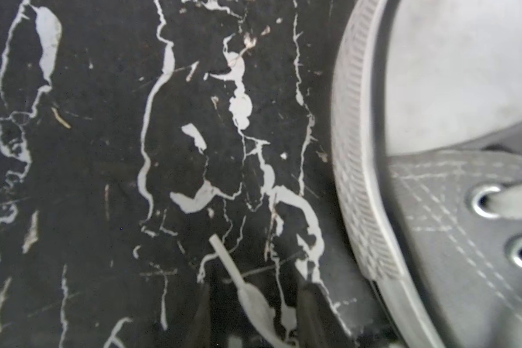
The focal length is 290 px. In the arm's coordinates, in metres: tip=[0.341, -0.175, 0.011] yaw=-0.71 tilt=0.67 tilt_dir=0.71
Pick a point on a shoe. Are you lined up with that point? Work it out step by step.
Shoe: pixel (510, 187)
Going straight down, the gripper lands at: (257, 295)
Gap right in the image ≈ 0.058 m
Gap up in the image ≈ 0.032 m
Image right, in the arm's axes = (cos(yaw), sin(yaw)) = (cos(-0.71), sin(-0.71)) = (0.758, -0.652)
Image up, in the arm's axes = (-sin(yaw), cos(yaw)) = (0.652, 0.758)
Move = gap right × image right + gap up × image up = 0.058 × (0.758, -0.652) + 0.032 × (0.652, 0.758) = (0.065, -0.014) m
New position = tip + move = (0.341, -0.175) + (0.065, -0.014) = (0.406, -0.189) m
Length of the move = √(0.065² + (-0.014)²) = 0.066 m
Lined up (within 0.02 m)? 0.066 ≥ 0.02, so no
